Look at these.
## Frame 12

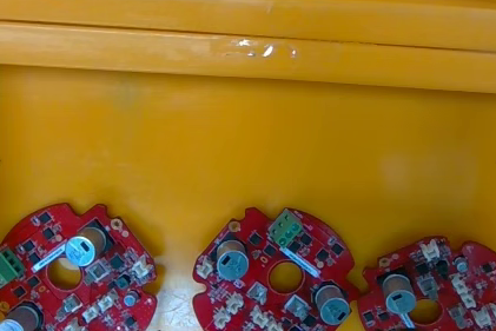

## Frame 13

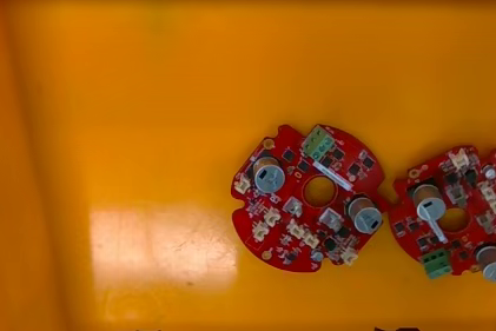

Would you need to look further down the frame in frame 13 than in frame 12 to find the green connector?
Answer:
no
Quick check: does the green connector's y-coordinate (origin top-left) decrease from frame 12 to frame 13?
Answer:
yes
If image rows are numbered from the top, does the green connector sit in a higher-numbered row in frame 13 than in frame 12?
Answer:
no
